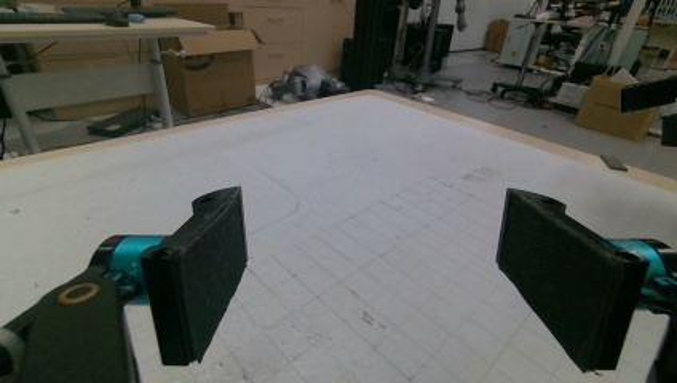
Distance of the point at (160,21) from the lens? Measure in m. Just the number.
1.502

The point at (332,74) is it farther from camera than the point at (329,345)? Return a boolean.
True

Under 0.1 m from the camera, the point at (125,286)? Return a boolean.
True

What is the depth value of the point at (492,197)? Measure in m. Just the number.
0.339

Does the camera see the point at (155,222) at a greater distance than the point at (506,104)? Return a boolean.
False

